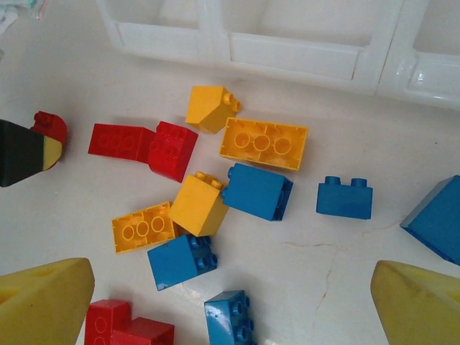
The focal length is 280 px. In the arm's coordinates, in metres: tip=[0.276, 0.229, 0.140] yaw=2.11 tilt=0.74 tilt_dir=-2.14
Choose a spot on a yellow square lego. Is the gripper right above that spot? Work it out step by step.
Yellow square lego: at (198, 205)
Spot straight below the gripper: (296, 247)
Offset right in the image ≈ -0.065 m
Offset up in the image ≈ 0.031 m
Image right, in the arm's axes = (cos(yaw), sin(yaw)) = (cos(2.11), sin(2.11)) = (-0.513, 0.858)
Image up, in the arm's axes = (-sin(yaw), cos(yaw)) = (-0.858, -0.513)
Move = offset right * image right + offset up * image up = -0.065 * (-0.513, 0.858) + 0.031 * (-0.858, -0.513) = (0.007, -0.072) m
Goal = tip + move = (0.276, 0.229) + (0.007, -0.072) = (0.283, 0.157) m
Distance to move = sqrt(0.007^2 + (-0.072)^2) = 0.072 m
Lined up (within 0.02 m)? 0.072 >= 0.02, so no
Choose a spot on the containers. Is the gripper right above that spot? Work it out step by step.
Containers: at (287, 54)
Spot straight below the gripper: (296, 247)
Offset right in the image ≈ 0.007 m (as if seen from straight overhead; perspective puts the point's pixel left of the landing spot)
Offset up in the image ≈ 0.131 m
Image right, in the arm's axes = (cos(yaw), sin(yaw)) = (cos(2.11), sin(2.11)) = (-0.513, 0.858)
Image up, in the arm's axes = (-sin(yaw), cos(yaw)) = (-0.858, -0.513)
Move = offset right * image right + offset up * image up = 0.007 * (-0.513, 0.858) + 0.131 * (-0.858, -0.513) = (-0.116, -0.061) m
Goal = tip + move = (0.276, 0.229) + (-0.116, -0.061) = (0.160, 0.168) m
Distance to move = sqrt((-0.116)^2 + (-0.061)^2) = 0.131 m
Lined up (within 0.02 m)? 0.131 >= 0.02, so no
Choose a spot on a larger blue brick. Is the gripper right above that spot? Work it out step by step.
Larger blue brick: at (258, 190)
Spot straight below the gripper: (296, 247)
Offset right in the image ≈ -0.019 m
Offset up in the image ≈ 0.040 m
Image right, in the arm's axes = (cos(yaw), sin(yaw)) = (cos(2.11), sin(2.11)) = (-0.513, 0.858)
Image up, in the arm's axes = (-sin(yaw), cos(yaw)) = (-0.858, -0.513)
Move = offset right * image right + offset up * image up = -0.019 * (-0.513, 0.858) + 0.040 * (-0.858, -0.513) = (-0.025, -0.037) m
Goal = tip + move = (0.276, 0.229) + (-0.025, -0.037) = (0.251, 0.192) m
Distance to move = sqrt((-0.025)^2 + (-0.037)^2) = 0.045 m
Lined up (within 0.02 m)? 0.045 >= 0.02, so no
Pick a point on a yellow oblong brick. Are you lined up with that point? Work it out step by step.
Yellow oblong brick: at (264, 142)
Spot straight below the gripper: (296, 247)
Offset right in the image ≈ -0.017 m
Offset up in the image ≈ 0.078 m
Image right, in the arm's axes = (cos(yaw), sin(yaw)) = (cos(2.11), sin(2.11)) = (-0.513, 0.858)
Image up, in the arm's axes = (-sin(yaw), cos(yaw)) = (-0.858, -0.513)
Move = offset right * image right + offset up * image up = -0.017 * (-0.513, 0.858) + 0.078 * (-0.858, -0.513) = (-0.058, -0.055) m
Goal = tip + move = (0.276, 0.229) + (-0.058, -0.055) = (0.218, 0.174) m
Distance to move = sqrt((-0.058)^2 + (-0.055)^2) = 0.080 m
Lined up (within 0.02 m)? 0.080 >= 0.02, so no
